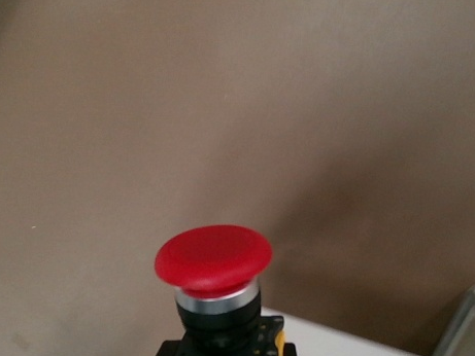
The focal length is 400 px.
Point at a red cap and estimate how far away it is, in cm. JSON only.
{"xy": [211, 261], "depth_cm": 12.7}
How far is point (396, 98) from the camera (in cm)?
37.8
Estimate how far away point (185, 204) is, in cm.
46.9
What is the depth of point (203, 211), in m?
0.467
